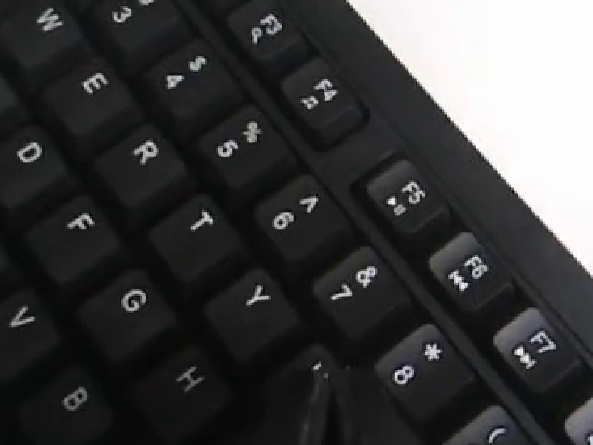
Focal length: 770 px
camera-to-surface at (129, 218) distance: 6.0 inches
camera-to-surface at (234, 283) distance: 5.8 inches
camera-to-surface at (322, 77) distance: 6.2 inches
camera-to-surface at (147, 218) distance: 6.0 inches
